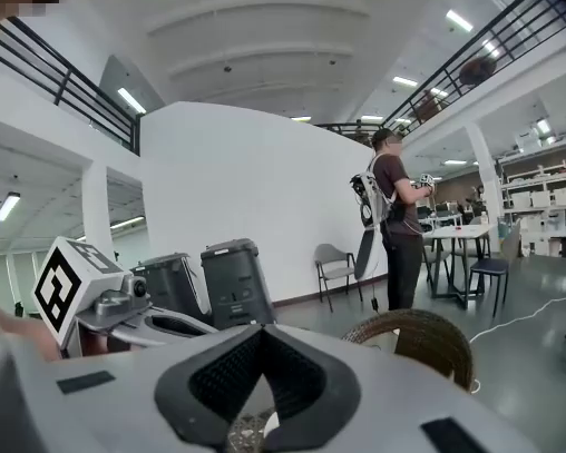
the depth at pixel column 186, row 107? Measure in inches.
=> around 85 in
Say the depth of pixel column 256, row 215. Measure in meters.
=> around 2.22 m
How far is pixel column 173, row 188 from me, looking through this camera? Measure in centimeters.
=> around 209 cm
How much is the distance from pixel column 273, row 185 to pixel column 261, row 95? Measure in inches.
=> around 182 in
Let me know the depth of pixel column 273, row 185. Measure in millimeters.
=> around 2265 mm
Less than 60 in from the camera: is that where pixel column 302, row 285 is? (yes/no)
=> no
